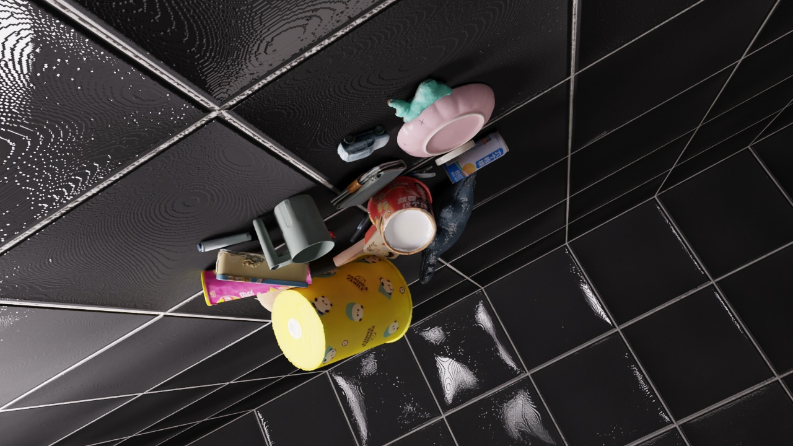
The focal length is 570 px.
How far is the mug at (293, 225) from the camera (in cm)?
103.9
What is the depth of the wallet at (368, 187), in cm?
107.9
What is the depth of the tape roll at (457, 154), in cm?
112.7
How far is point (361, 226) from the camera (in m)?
1.302
